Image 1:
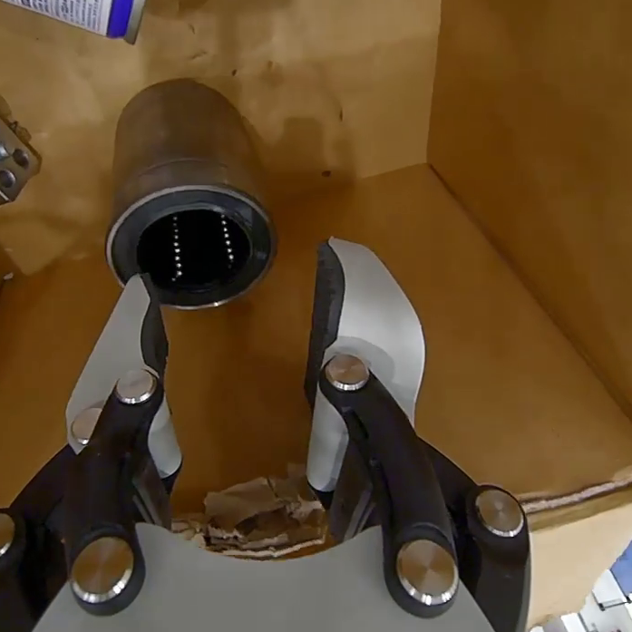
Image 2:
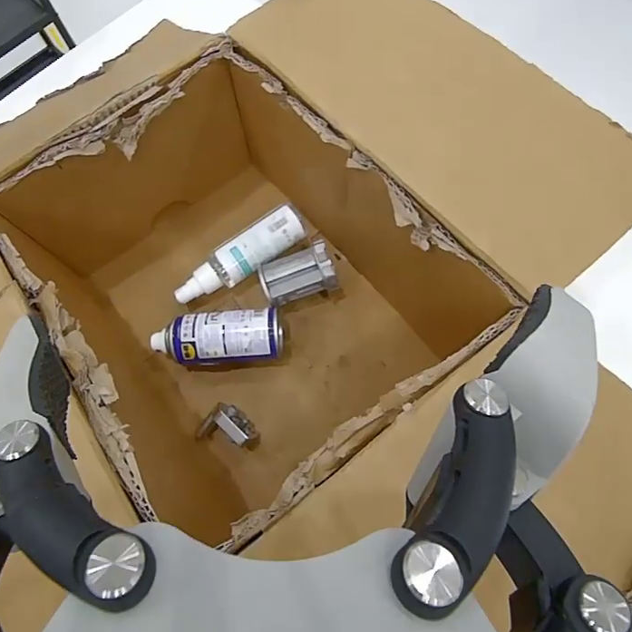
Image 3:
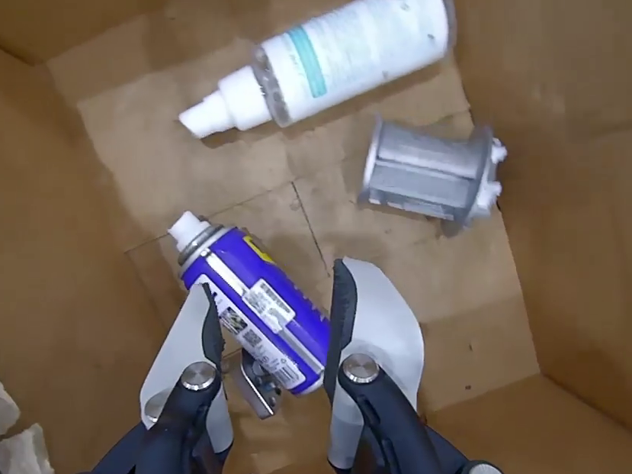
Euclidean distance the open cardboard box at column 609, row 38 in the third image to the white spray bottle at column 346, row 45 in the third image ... 10.3 centimeters
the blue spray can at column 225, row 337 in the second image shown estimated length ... 11.8 centimeters
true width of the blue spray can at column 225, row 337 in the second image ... 4.6 centimeters
